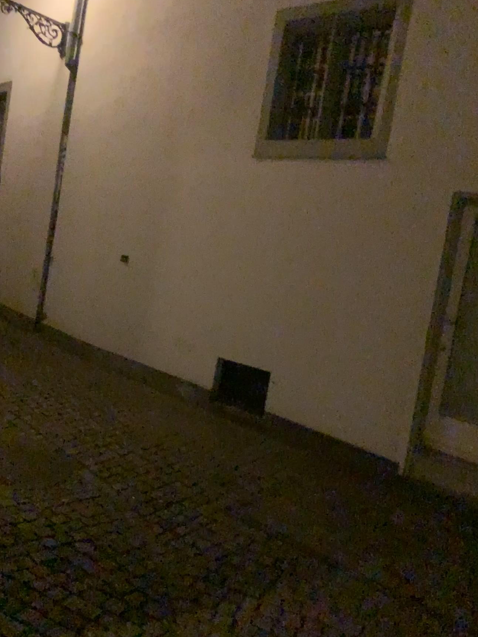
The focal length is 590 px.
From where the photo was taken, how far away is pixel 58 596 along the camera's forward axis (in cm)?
256

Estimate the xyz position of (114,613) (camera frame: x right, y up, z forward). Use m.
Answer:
(-0.52, -1.24, 2.51)

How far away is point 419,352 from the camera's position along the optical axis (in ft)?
14.2

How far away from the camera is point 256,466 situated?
4.35 m

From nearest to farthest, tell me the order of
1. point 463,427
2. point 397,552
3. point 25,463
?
point 397,552
point 25,463
point 463,427

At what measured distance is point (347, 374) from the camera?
4.60 metres

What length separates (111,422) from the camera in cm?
489

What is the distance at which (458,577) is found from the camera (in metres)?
3.20

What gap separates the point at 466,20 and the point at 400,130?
845mm

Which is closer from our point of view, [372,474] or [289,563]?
[289,563]

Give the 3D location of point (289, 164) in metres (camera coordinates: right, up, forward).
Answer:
(0.42, 1.30, 4.92)

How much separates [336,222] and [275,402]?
5.20 ft

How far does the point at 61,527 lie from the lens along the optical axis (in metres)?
3.15

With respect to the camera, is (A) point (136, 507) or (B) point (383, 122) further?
(B) point (383, 122)

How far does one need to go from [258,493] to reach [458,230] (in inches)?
90.3

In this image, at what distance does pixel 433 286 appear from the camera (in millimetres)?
4283

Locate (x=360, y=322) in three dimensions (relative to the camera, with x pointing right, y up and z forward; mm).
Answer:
(938, -28, 4545)

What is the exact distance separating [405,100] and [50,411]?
3.73 metres

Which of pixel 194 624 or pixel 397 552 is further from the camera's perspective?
pixel 397 552

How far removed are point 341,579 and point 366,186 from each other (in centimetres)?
283

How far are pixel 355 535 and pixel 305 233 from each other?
7.83ft

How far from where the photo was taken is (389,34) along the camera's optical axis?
455 centimetres

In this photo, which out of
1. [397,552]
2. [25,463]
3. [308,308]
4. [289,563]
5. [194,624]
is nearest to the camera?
[194,624]
